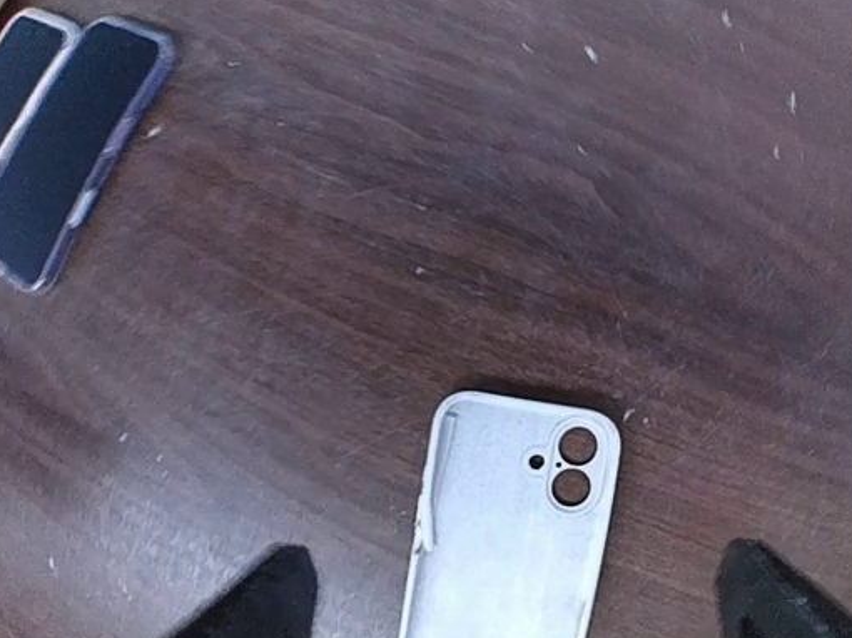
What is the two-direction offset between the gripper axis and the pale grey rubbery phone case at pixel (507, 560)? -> Aligning the claw with the pale grey rubbery phone case at pixel (507, 560) in the gripper's frame takes 0.3 cm to the left and 10.5 cm down.
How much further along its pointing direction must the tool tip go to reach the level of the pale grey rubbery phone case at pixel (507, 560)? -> The forward offset of the pale grey rubbery phone case at pixel (507, 560) from the gripper's fingertips along the tool axis is 8.7 cm.
